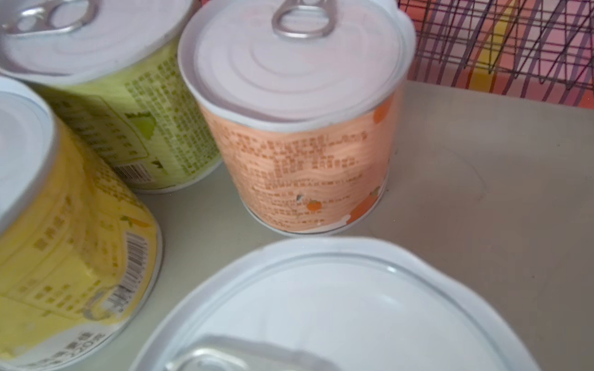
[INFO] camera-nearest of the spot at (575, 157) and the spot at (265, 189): the spot at (265, 189)
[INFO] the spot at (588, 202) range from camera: 4.9 in
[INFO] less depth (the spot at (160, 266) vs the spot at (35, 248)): the spot at (35, 248)
